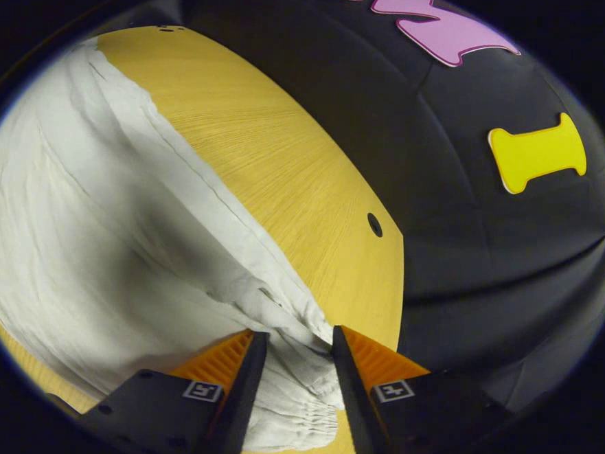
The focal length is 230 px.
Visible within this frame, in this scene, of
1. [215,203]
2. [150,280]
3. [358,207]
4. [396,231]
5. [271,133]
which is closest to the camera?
[150,280]

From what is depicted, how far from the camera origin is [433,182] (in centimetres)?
42.5

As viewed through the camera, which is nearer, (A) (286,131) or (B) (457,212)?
(A) (286,131)

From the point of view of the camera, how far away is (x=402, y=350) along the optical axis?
19.08 inches

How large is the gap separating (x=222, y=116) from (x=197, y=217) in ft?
0.56

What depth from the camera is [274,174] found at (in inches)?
9.71

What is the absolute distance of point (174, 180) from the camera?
0.14 meters

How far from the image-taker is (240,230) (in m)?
0.16

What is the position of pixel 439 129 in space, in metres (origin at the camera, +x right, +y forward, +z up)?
(0.267, 0.332, 0.219)

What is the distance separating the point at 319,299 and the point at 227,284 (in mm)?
103

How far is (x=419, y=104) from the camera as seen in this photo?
0.32m

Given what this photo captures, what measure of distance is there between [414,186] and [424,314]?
394 mm

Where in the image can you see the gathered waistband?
(295, 402)

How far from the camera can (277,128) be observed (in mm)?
311

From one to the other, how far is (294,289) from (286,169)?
0.565 feet

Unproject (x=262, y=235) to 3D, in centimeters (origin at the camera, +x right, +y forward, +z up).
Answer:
(-3.3, 17.9, -0.8)

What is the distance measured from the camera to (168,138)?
153mm

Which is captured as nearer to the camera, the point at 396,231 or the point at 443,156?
the point at 443,156
